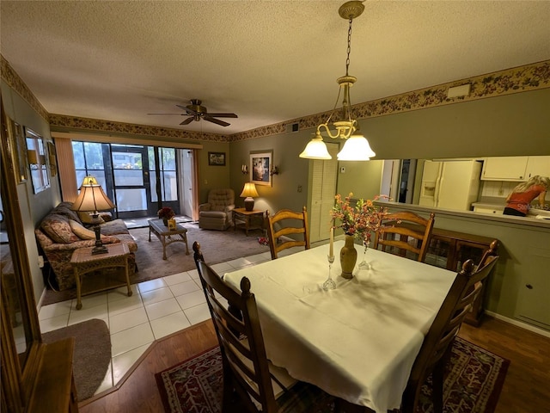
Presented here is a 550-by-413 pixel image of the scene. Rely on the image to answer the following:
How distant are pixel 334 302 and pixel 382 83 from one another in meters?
2.43

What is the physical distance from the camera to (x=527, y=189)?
237 centimetres

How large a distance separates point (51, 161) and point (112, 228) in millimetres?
1494

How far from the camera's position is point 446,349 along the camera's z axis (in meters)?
1.21

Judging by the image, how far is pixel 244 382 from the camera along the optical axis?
3.38 feet

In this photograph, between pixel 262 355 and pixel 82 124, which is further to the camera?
pixel 82 124

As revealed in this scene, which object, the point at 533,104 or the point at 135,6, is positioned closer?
the point at 135,6

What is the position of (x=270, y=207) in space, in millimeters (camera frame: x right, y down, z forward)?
(-106, 29, 5227)

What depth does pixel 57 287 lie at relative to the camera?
271cm

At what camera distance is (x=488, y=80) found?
2.23m

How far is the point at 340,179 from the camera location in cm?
429

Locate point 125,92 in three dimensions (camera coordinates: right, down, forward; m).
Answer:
(-1.89, -1.44, 2.94)

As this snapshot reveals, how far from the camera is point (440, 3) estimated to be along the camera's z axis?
1.33 m

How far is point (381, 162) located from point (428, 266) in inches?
115

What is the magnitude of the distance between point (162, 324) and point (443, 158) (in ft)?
11.1

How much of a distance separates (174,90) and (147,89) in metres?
0.32

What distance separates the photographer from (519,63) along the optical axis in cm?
200

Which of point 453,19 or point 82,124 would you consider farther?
point 82,124

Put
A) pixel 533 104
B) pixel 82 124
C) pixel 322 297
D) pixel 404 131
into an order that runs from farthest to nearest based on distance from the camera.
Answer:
pixel 82 124, pixel 404 131, pixel 533 104, pixel 322 297

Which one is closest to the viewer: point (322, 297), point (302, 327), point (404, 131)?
point (302, 327)

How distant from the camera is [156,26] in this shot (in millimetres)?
1576

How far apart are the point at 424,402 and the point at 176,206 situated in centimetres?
681

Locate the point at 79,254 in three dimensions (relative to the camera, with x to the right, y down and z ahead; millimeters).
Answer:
(-2101, 513, 2502)
